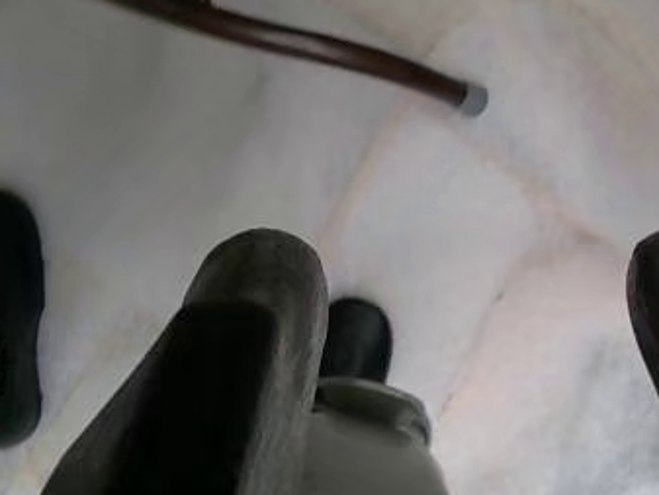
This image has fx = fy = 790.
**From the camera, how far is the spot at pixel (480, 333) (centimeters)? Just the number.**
63.1

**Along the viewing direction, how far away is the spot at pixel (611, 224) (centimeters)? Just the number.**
62.4

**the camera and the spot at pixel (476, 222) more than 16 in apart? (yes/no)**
Yes

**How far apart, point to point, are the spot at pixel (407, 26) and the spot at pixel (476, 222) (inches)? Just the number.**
6.7

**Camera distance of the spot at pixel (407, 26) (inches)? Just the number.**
25.0

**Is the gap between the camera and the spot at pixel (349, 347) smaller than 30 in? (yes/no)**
Yes

